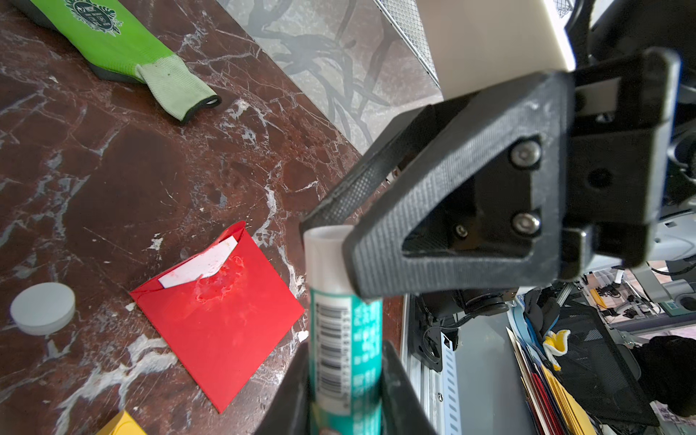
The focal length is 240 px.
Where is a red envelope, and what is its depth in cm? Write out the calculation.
Pixel: (222, 320)
Endpoints: (188, 258), (261, 364)
Apparent size = √((261 − 188)² + (364 − 258)²) = 129 px
Actual size ≈ 10.9 cm
Distance = focal length × actual size / apparent size = 240 × 10.9 / 129 = 20.3 cm
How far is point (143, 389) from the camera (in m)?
0.166
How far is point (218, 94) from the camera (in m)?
0.345
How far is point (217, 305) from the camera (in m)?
0.216
